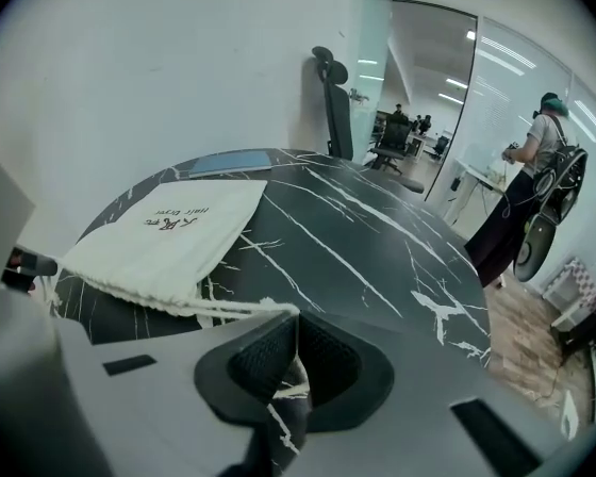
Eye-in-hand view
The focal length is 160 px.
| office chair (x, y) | 334,104 |
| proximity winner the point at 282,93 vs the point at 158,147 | The point at 158,147 |
